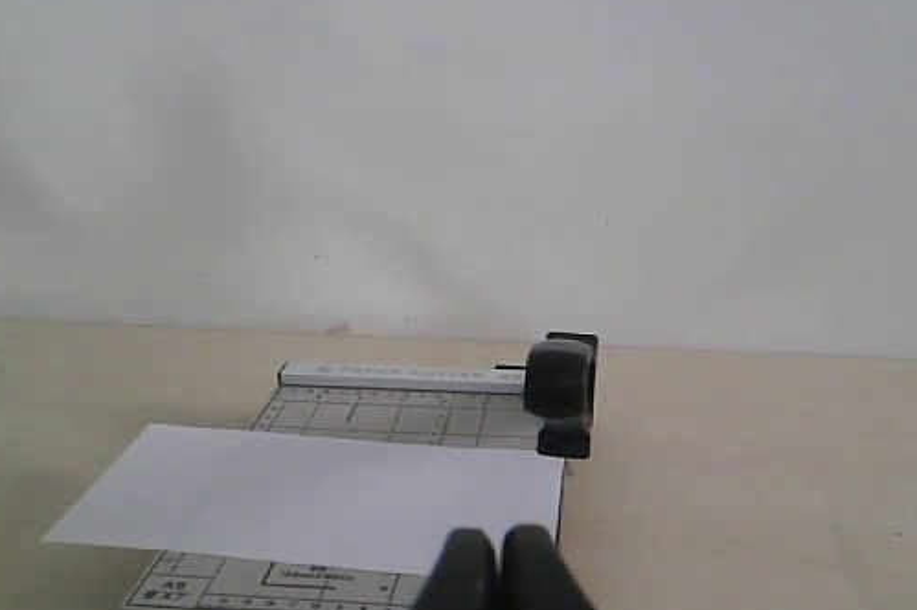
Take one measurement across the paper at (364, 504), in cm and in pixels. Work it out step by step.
Physical span ~ 24.1 cm
Edge pixels: (94, 485), (558, 518)
Span in the image = sqrt((558 - 94)**2 + (518 - 485)**2) = 465 px
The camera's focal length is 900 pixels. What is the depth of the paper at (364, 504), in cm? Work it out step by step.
Distance from the camera = focal length * physical span / span in the image = 900 * 24.1 / 465 = 46.6 cm
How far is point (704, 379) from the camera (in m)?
0.65
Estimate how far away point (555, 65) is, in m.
0.61
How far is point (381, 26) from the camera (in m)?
0.61
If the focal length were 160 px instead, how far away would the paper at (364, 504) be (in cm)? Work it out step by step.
Distance from the camera = focal length * physical span / span in the image = 160 * 24.1 / 465 = 8.3 cm
